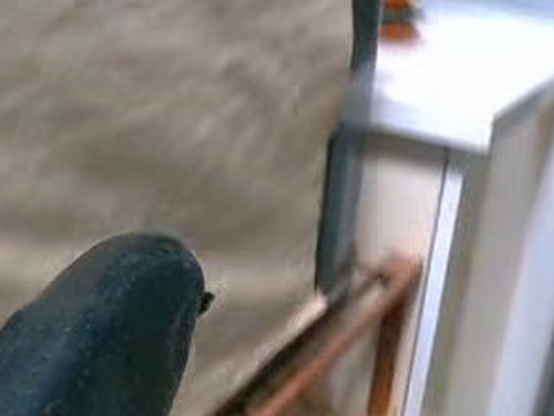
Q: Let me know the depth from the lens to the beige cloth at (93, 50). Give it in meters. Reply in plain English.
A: Somewhere near 0.310 m.
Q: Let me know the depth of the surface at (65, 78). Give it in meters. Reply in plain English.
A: Somewhere near 0.303 m.
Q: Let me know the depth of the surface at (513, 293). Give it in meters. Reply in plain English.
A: Somewhere near 1.080 m.
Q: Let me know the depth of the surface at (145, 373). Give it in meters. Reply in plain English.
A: Somewhere near 0.085 m.
